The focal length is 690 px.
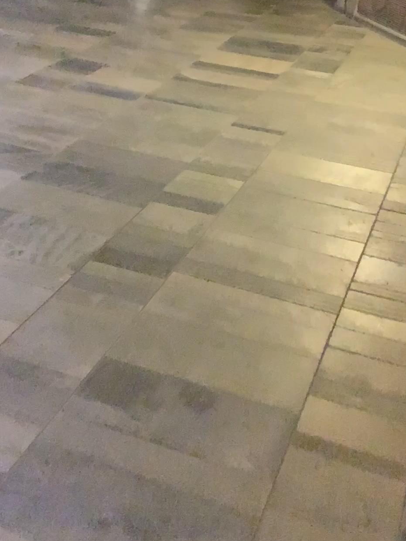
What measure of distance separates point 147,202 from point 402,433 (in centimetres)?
148

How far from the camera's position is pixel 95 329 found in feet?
7.17

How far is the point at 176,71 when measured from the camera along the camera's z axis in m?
4.43

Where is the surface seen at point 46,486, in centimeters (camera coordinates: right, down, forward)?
(-37, 51, 167)

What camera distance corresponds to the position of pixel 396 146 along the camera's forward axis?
11.7 feet

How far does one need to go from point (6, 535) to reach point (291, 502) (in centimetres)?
65

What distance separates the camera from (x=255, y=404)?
1.94 metres

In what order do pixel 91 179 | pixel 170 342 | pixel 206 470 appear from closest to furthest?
pixel 206 470 → pixel 170 342 → pixel 91 179

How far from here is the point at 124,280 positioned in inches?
95.2

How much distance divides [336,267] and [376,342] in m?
0.43

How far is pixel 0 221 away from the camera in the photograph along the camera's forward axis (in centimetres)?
272

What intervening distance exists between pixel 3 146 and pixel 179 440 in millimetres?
2036

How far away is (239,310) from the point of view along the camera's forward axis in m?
2.30

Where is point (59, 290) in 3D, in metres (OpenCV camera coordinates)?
(-0.49, 0.07, 2.35)

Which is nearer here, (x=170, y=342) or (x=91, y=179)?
(x=170, y=342)

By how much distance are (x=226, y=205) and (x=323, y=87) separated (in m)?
1.77

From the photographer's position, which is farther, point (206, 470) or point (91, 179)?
point (91, 179)

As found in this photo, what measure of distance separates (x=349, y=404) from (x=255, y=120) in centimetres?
217

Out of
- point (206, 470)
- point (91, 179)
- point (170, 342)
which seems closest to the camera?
point (206, 470)

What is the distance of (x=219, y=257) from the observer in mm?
2564

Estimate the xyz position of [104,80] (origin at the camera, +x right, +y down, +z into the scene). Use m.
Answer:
(-0.60, -1.15, 4.18)

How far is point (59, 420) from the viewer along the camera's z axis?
1.86m
